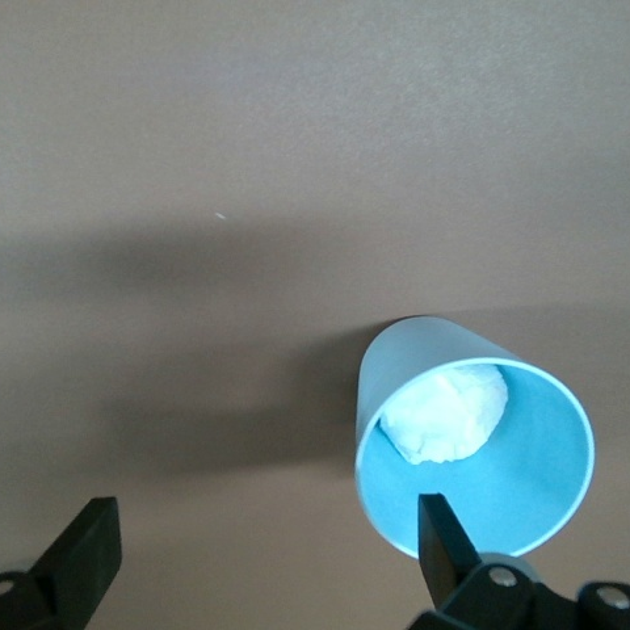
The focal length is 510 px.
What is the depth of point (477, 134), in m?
0.205
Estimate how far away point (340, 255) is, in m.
0.220
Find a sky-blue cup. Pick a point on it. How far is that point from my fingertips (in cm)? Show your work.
Where the fingertips would meet: pixel (270, 502), depth: about 16.4 cm
Sky-blue cup: pixel (515, 491), depth: about 18.0 cm
Forward = object depth - fingertip depth = 18.0 - 16.4 = 1.6 cm
Right of the fingertips: about 8.6 cm
Down from the fingertips: about 0.2 cm
Total distance = sqrt(forward^2 + right^2 + down^2) = sqrt(1.6^2 + 8.6^2 + 0.2^2) = 8.7 cm
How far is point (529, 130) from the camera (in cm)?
20.5
